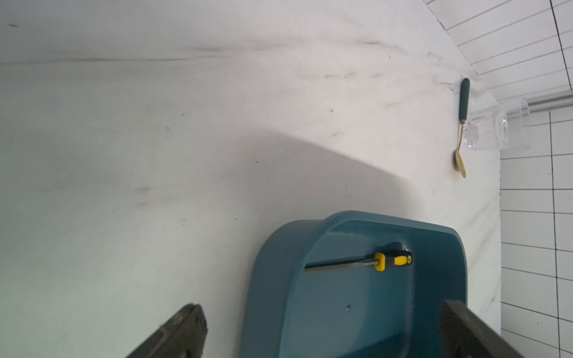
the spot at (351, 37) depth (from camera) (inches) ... 10.4
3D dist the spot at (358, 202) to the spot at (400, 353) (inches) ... 6.8
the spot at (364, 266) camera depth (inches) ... 10.1
